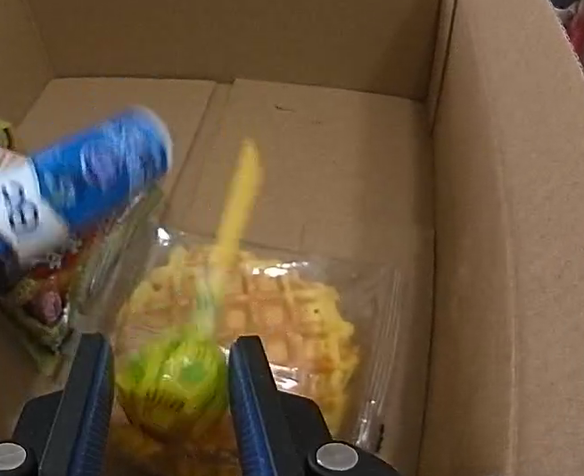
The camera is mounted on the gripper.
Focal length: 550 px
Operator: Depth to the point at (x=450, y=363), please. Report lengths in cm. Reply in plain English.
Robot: It's 16.2 cm away.
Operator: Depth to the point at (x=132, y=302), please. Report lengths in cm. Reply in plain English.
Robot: It's 18.0 cm away.
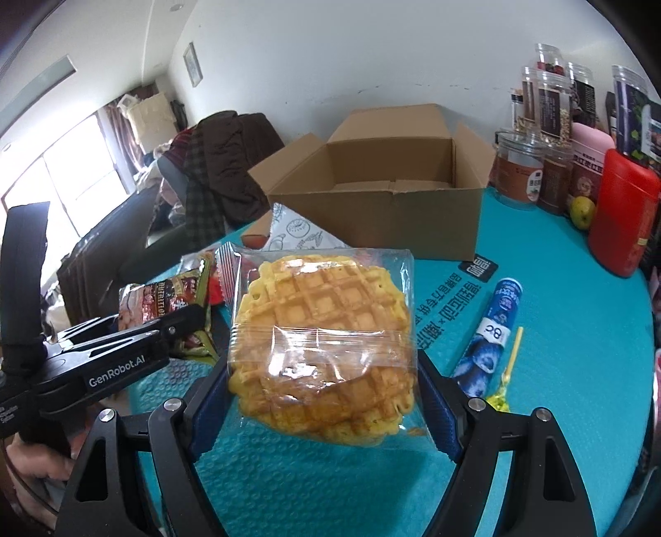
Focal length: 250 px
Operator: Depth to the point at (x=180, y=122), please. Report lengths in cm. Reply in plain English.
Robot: It's 210.9 cm away.
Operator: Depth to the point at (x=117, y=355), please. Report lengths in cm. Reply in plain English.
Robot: It's 8.1 cm away.
